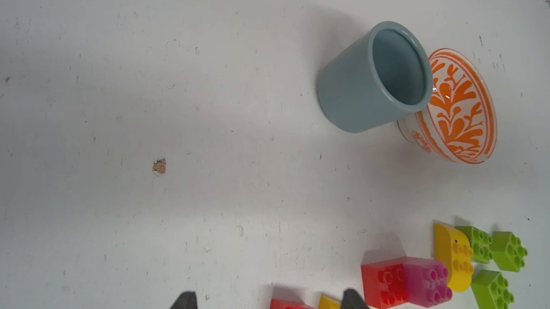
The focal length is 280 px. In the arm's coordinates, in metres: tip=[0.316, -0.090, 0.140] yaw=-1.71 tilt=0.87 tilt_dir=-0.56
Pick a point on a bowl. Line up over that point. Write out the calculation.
Bowl: pixel (453, 129)
Going straight down, the gripper lands at: (179, 263)
Gap right in the picture ≈ 0.300 m
Gap up in the picture ≈ 0.127 m
Picture right, in the arm's axes = (cos(yaw), sin(yaw)) = (cos(-1.71), sin(-1.71)) = (-0.139, -0.990)
Picture up, in the arm's axes = (-sin(yaw), cos(yaw)) = (0.990, -0.139)
Move = gap right × picture right + gap up × picture up = 0.300 × (-0.139, -0.990) + 0.127 × (0.990, -0.139) = (0.084, -0.315) m
Target = tip + move = (0.316, -0.090) + (0.084, -0.315) = (0.400, -0.405) m
Distance to move = √(0.084² + (-0.315)²) = 0.326 m
Lined up to begin with (within 0.02 m)? 0.326 ≥ 0.02, so no
